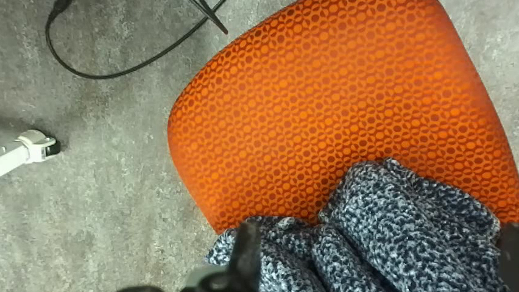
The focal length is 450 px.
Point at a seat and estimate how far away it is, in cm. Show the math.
Location: (342, 86)
Opposite edges: (174, 105), (489, 98)
Size in the image = √((489 − 174)² + (105 − 98)²) = 315 px
Physical size ≈ 51.7 cm
Depth = focal length × physical size ÷ size in the image = 450 × 51.7 ÷ 315 = 73.9 cm
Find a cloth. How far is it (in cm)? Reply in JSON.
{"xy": [385, 271], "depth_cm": 53.9}
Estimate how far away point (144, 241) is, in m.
1.490
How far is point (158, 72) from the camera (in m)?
1.269
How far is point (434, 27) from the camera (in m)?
0.658
